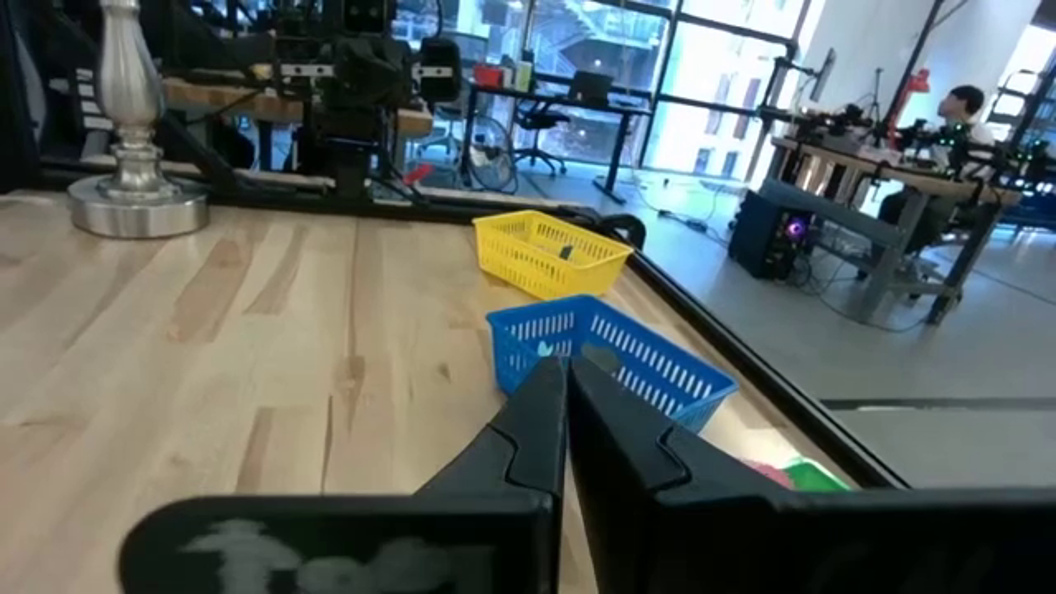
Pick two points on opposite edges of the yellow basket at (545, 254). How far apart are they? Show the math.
Real size: about 16.3 cm
Opposite edges: (475, 230), (612, 283)
Size in the image = sqrt((612 - 475)^2 + (283 - 230)^2) = 147 px
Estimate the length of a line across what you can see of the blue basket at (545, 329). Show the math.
Real size: about 17.2 cm
Opposite edges: (492, 334), (735, 382)
Size in the image = sqrt((735 - 492)^2 + (382 - 334)^2) = 248 px
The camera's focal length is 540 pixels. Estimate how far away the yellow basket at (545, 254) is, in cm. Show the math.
Distance = focal length * real size / size in the image = 540 * 16.3 / 147 = 59.9 cm
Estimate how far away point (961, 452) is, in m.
1.978
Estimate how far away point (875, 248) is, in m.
3.234
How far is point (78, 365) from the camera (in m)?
0.352
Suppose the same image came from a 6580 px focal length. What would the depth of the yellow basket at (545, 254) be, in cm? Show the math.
Distance = focal length * real size / size in the image = 6580 * 16.3 / 147 = 729.6 cm
